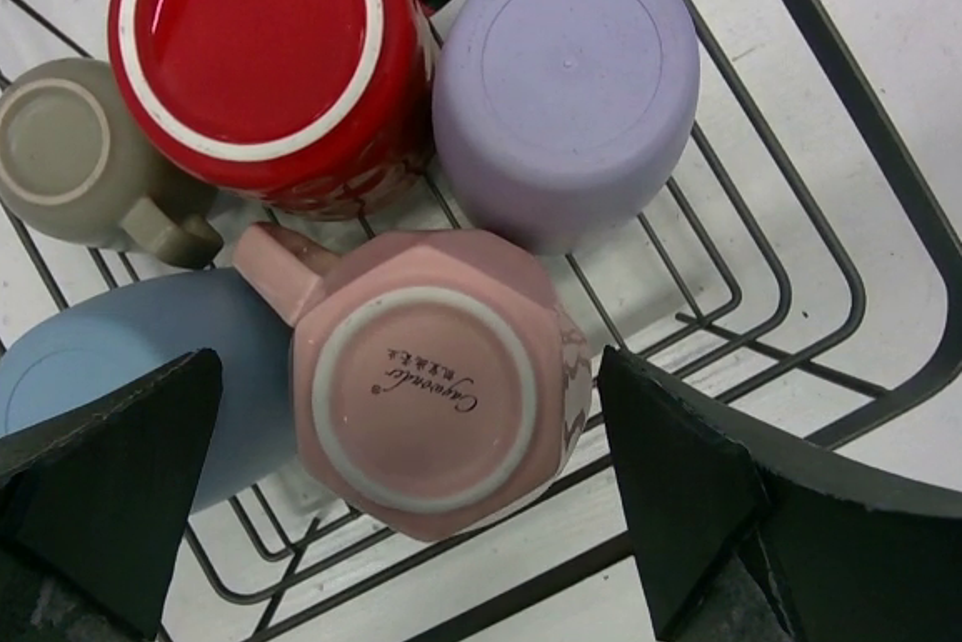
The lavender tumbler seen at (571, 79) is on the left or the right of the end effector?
right
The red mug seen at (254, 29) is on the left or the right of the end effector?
left
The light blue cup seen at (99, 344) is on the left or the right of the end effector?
left
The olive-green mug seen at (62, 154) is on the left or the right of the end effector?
left
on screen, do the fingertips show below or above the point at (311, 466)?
above
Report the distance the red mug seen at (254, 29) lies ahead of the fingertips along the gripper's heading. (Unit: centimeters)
7.9 cm
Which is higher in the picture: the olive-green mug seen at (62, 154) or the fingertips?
the olive-green mug seen at (62, 154)
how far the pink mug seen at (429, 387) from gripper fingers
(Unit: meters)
0.015 m
